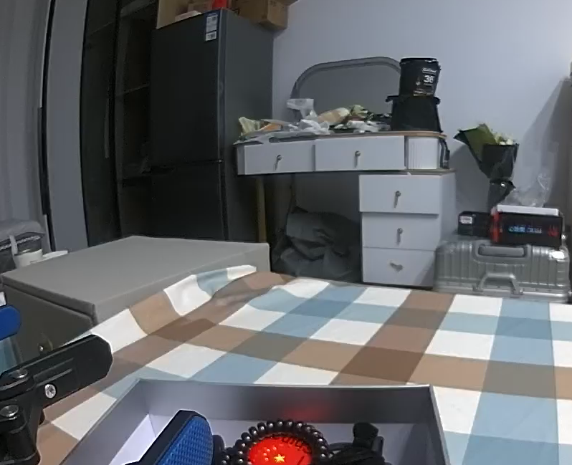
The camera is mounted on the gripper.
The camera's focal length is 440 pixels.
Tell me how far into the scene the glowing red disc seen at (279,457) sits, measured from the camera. Somewhere near 20.8 centimeters.
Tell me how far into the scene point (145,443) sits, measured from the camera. Somewhere near 24.3 centimeters.
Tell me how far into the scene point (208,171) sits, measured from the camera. Somewhere near 213.7 centimeters.
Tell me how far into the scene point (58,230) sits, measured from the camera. Somewhere near 301.7 centimeters.
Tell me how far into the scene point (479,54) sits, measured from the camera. Somewhere near 187.6 centimeters.
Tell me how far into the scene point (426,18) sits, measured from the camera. Somewhere near 197.5 centimeters.
